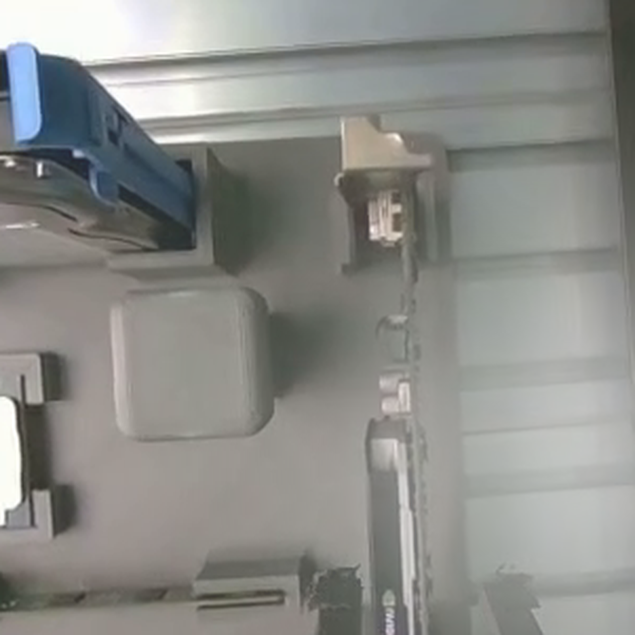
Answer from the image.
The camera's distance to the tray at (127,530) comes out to 29.8 cm.
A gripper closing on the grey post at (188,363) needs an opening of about 2.9 cm.
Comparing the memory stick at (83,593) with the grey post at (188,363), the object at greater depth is the memory stick.
